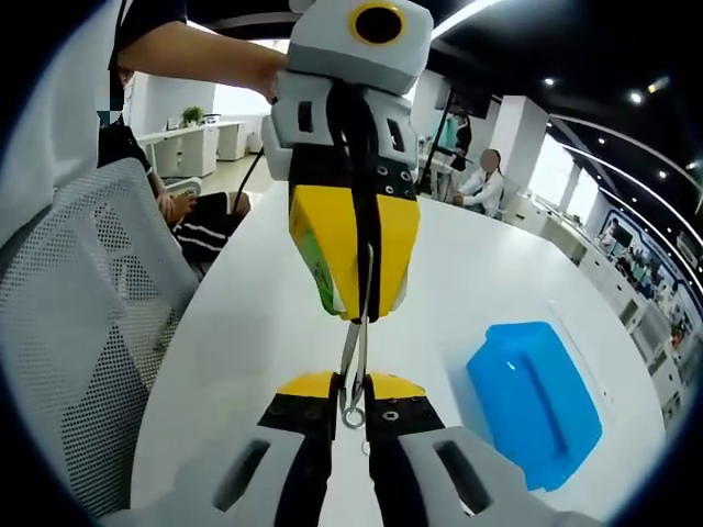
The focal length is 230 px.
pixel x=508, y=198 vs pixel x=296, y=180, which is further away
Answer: pixel x=508, y=198
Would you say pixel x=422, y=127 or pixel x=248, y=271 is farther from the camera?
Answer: pixel x=422, y=127
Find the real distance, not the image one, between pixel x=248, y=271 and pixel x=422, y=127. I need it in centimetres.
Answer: approx. 428.8 centimeters
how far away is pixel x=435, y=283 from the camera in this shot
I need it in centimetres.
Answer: approx. 31.2 centimeters
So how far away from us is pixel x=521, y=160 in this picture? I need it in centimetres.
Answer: approx. 296.1 centimeters
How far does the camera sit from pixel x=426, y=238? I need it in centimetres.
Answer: approx. 42.8 centimeters
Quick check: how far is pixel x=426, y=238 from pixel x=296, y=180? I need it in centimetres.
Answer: approx. 38.6 centimeters
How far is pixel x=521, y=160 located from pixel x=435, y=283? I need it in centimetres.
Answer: approx. 432.7 centimeters
